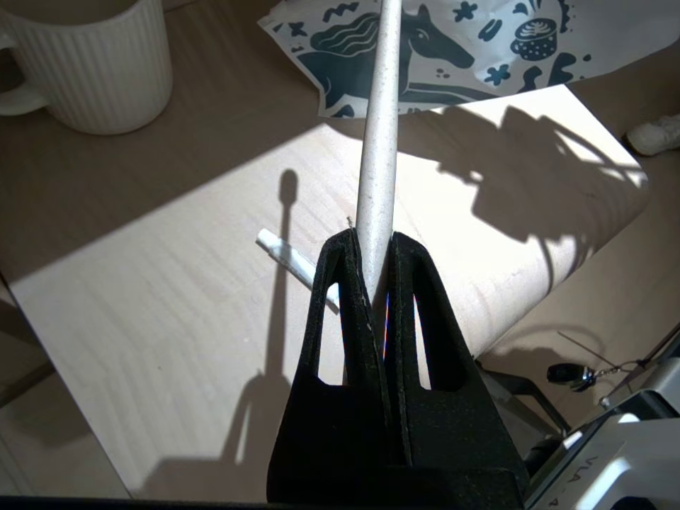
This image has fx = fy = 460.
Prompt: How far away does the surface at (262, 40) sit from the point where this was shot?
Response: 14.7 inches.

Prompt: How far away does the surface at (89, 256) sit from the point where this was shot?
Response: 11.2 inches.

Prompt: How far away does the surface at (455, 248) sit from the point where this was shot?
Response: 13.4 inches.

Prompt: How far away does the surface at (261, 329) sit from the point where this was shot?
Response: 11.4 inches.

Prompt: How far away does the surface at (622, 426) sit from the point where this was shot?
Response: 16.0 inches.

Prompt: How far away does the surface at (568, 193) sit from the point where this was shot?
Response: 15.1 inches.

